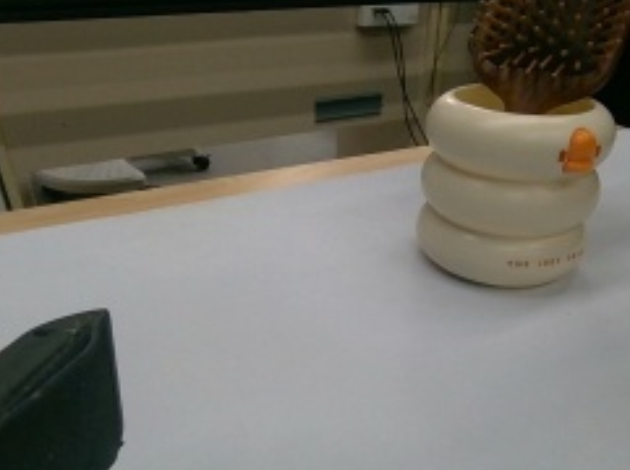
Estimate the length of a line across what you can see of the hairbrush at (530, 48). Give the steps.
Physical size: about 8.1 cm
Opposite edges: (469, 48), (620, 48)
Size in the image = 620 - 469 = 151 px
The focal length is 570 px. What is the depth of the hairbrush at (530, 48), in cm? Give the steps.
Depth = focal length * physical size / size in the image = 570 * 8.1 / 151 = 30.6 cm
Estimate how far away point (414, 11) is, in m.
1.472
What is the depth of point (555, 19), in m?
0.304
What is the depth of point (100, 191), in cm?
183.7
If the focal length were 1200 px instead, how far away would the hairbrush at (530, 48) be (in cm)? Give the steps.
Depth = focal length * physical size / size in the image = 1200 * 8.1 / 151 = 64.4 cm
